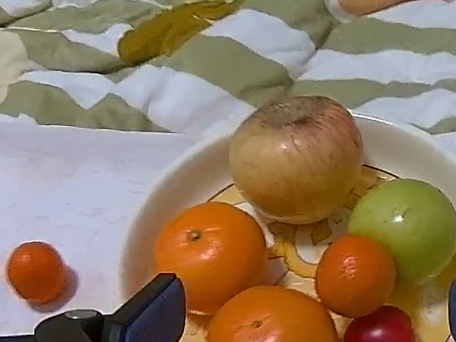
> Starting your eye at the red tomato at 380,336 in the image and moving it to the large yellowish apple at 297,159, does your gaze move right or left?
Options: left | right
left
> Which side of the large yellowish apple at 297,159 is the inner side, facing the green apple at 405,230, in the image, right or left?
Options: right | left
right
